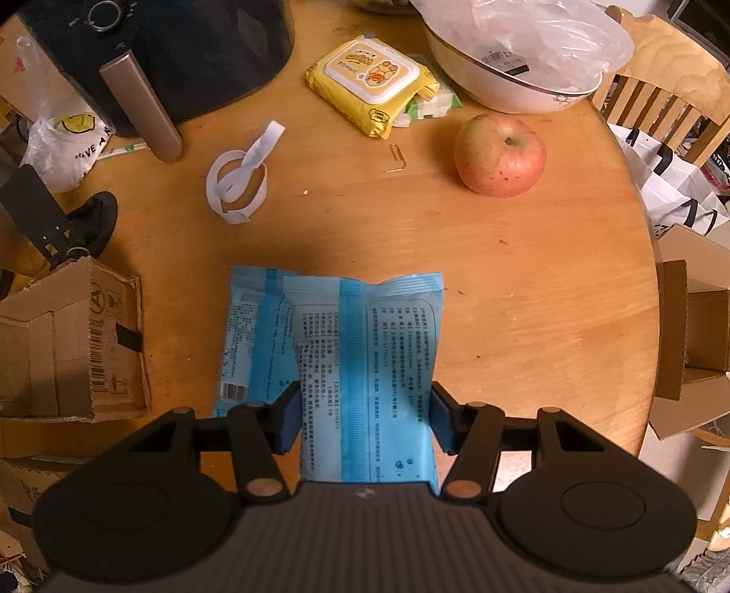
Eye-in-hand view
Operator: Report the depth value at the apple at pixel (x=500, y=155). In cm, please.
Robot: The depth is 22.1 cm.
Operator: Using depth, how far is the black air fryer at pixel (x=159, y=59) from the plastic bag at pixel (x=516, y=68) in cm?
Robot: Somewhere around 31.8 cm.
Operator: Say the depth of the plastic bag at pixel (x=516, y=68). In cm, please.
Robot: It's roughly 21.2 cm from the lens.
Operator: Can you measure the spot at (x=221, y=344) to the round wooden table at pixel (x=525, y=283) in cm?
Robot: ~26.5 cm
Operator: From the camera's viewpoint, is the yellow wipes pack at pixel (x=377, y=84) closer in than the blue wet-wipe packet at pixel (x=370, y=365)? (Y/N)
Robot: N
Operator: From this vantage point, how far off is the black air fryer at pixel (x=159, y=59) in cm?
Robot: Roughly 20.7 cm.
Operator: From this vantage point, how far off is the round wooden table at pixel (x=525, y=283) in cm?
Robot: Around 26.9 cm.
